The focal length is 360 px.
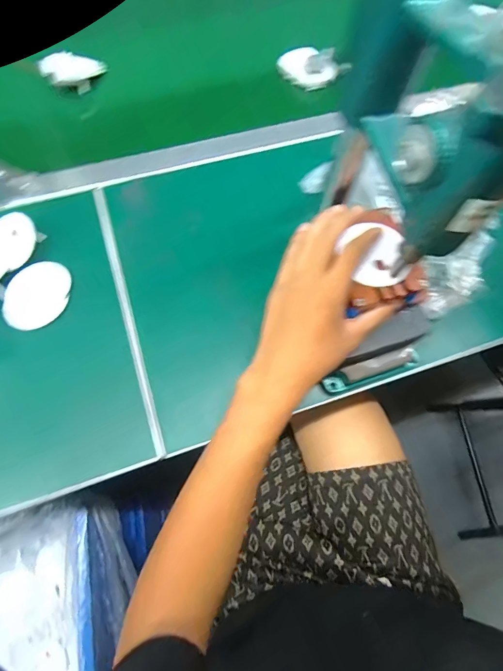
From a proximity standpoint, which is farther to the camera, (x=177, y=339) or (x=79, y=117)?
(x=79, y=117)

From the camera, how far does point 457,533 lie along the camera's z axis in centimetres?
99.5

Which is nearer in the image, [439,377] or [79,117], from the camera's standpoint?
[79,117]

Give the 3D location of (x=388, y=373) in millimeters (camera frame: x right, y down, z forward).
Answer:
(146, 40, 378)

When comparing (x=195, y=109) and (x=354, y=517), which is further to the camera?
(x=195, y=109)

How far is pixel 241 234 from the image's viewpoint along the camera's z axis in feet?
1.417

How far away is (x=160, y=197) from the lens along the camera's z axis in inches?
16.69

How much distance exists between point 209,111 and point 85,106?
0.217 meters

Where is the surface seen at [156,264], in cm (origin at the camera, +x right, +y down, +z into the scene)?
(-11.1, -8.3, 41.5)

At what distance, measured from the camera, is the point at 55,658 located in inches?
23.11

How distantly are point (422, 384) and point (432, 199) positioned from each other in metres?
0.972

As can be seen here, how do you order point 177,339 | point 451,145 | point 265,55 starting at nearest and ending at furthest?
point 451,145, point 177,339, point 265,55

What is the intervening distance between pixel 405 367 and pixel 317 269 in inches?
6.42

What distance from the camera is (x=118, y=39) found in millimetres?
608

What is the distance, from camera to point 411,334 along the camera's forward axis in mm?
335

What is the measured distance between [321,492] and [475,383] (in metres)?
0.755

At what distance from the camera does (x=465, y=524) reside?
3.267 ft

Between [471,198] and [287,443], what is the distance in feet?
1.306

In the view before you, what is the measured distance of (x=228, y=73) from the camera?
2.053 feet

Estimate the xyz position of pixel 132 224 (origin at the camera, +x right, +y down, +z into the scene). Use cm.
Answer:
(-13.8, -12.9, 41.5)

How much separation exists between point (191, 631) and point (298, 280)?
293 millimetres

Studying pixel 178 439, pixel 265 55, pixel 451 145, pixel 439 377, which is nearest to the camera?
pixel 451 145

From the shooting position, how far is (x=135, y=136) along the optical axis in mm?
665
